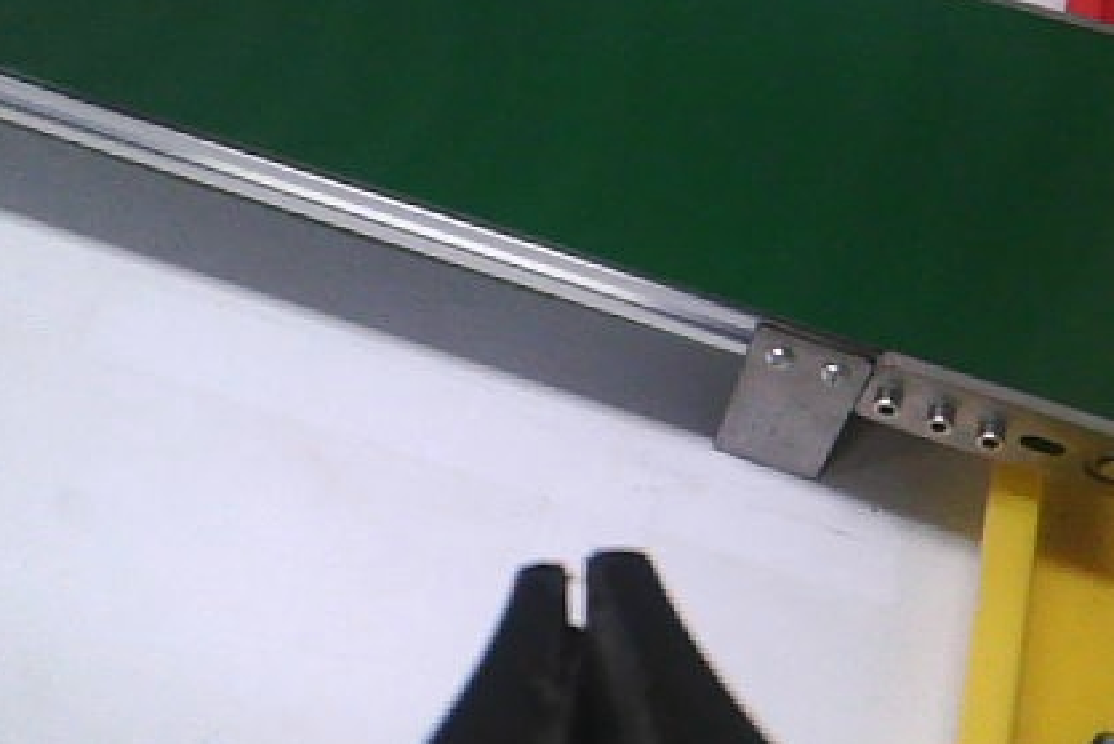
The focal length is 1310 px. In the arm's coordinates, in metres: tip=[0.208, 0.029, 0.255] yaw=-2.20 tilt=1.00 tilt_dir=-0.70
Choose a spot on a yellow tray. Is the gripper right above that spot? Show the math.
Yellow tray: at (1062, 721)
Going straight down, the gripper lands: below the picture
Gap right in the picture ≈ 0.154 m
Gap up in the picture ≈ 0.080 m
Picture right, in the arm's axes = (cos(yaw), sin(yaw)) = (cos(-2.20), sin(-2.20)) = (-0.589, -0.808)
Picture up, in the arm's axes = (-sin(yaw), cos(yaw)) = (0.808, -0.589)
Move = gap right × picture right + gap up × picture up = 0.154 × (-0.589, -0.808) + 0.080 × (0.808, -0.589) = (-0.026, -0.172) m
Goal = tip + move = (0.208, 0.029) + (-0.026, -0.172) = (0.182, -0.143) m
Length of the move = √((-0.026)² + (-0.172)²) = 0.174 m
Lined up (within 0.02 m)? 0.174 ≥ 0.02, so no
